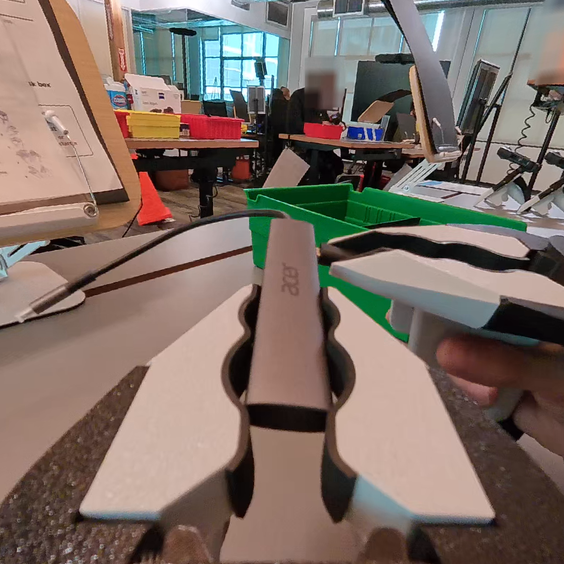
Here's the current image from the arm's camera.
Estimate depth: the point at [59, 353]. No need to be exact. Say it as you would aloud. thirty-three centimetres
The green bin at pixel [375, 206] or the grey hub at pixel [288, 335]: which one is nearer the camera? the grey hub
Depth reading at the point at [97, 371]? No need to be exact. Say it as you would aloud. thirty-one centimetres
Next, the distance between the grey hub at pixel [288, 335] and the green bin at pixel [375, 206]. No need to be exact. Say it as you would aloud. fifty-four centimetres
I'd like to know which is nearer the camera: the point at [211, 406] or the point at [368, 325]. the point at [211, 406]
